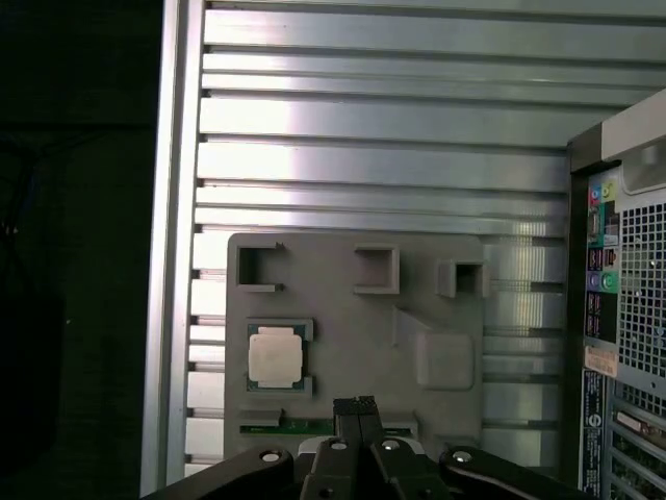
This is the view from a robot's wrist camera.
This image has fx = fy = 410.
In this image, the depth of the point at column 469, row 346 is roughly 21.1cm.
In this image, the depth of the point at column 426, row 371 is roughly 21.2cm.
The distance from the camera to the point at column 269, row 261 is 35.3cm.
